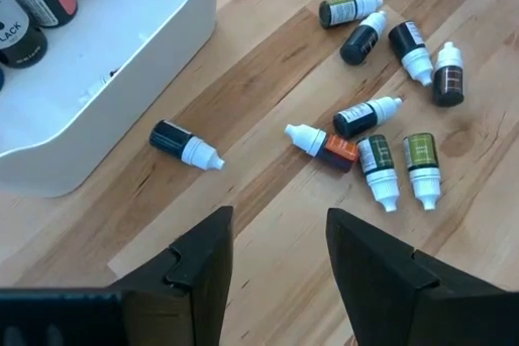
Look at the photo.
To slide the dark food coloring bottle @ x=174, y=139 horizontally in the image until it touches the white cap @ x=308, y=137, which way does the dark food coloring bottle @ x=174, y=139 move, right or left?

Right

To slide the white cap @ x=308, y=137 horizontally in the image until it touches the dark food coloring bottle @ x=174, y=139, which way does the white cap @ x=308, y=137 move, right or left?

Left

In a per-half count of items, which half's total, right or left, does the white tray @ x=144, y=16 not add to?

Right

Say the white tray @ x=144, y=16 is blown rightward. Does it drift toward the edge or the middle of the image?

The middle

